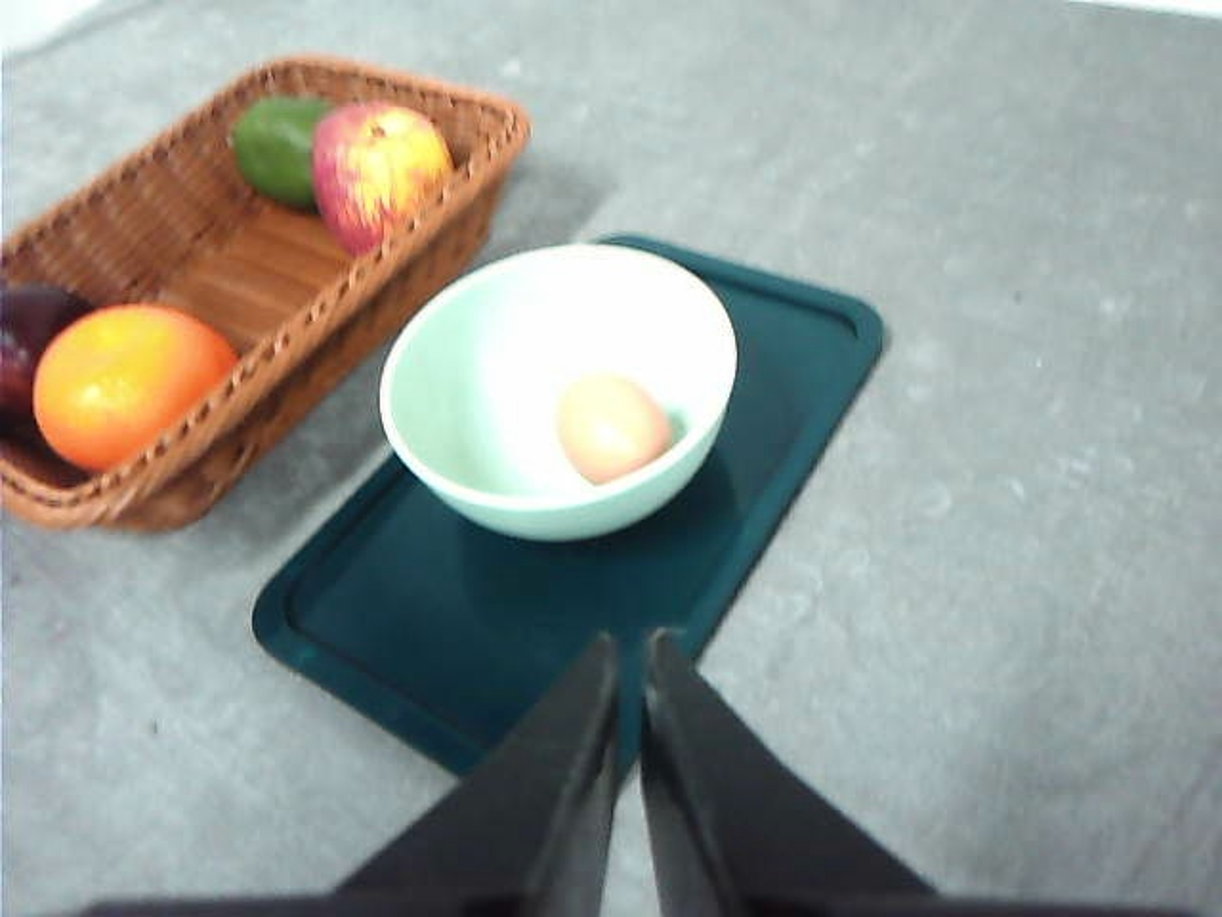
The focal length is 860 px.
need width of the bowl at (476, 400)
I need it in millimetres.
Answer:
128
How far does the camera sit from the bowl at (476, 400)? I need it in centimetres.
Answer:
35.9
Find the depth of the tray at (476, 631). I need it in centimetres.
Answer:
32.4
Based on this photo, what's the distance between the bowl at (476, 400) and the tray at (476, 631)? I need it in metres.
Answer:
0.096
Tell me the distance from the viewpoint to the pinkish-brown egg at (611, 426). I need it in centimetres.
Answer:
33.9
